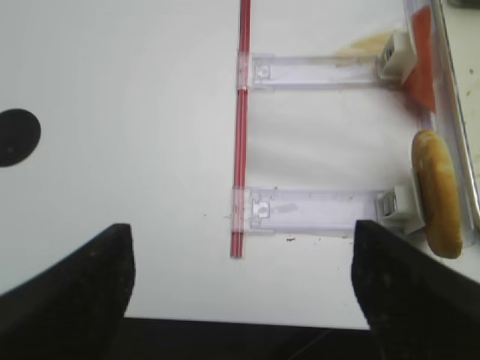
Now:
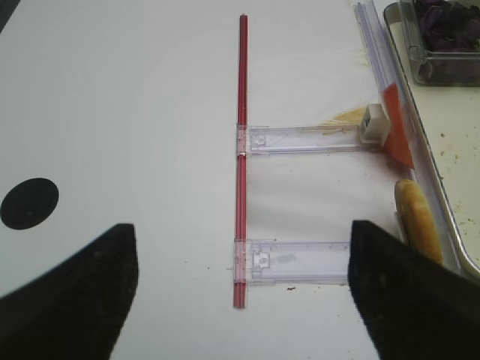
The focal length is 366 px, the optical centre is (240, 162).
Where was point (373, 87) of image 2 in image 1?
[399, 8]
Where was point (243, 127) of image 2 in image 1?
[245, 55]
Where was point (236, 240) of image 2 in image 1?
[234, 187]
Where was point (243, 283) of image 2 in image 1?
[241, 233]
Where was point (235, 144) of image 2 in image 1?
[235, 76]
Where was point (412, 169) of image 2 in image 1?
[432, 112]
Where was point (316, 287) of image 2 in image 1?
[317, 239]
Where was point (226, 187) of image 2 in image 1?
[224, 128]
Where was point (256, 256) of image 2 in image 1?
[255, 205]
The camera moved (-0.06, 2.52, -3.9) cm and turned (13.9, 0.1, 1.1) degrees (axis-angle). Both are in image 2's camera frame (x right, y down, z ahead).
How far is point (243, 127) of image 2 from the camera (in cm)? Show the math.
In image 1: (245, 55)
Lens distortion: small
Without the rotation = (245, 55) rotated by (-13.9, -0.1, -1.1) degrees = (243, 147)
Disparity in y = 147 − 127 = 20 px
Pixels from centre = 147 − 162 = -15 px
Depth = (focal length × move down − pixels from centre × move ahead) ÷ disparity = (366 × 2.52 − (-15) × (-3.9)) ÷ 20 = (922.32 − 58.5) ÷ 20 = 863.82 ÷ 20 = 43.2 cm
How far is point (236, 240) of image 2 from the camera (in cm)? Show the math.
In image 1: (234, 187)
Lens distortion: small
Without the rotation = (234, 187) rotated by (-13.9, -0.1, -1.1) degrees = (234, 280)
Disparity in y = 280 − 240 = 40 px
Pixels from centre = 280 − 162 = 118 px
Depth = (focal length × move down − pixels from centre × move ahead) ÷ disparity = (366 × 2.52 − 118 × (-3.9)) ÷ 40 = (922.32 − (-460.2)) ÷ 40 = 1382.52 ÷ 40 = 34.6 cm
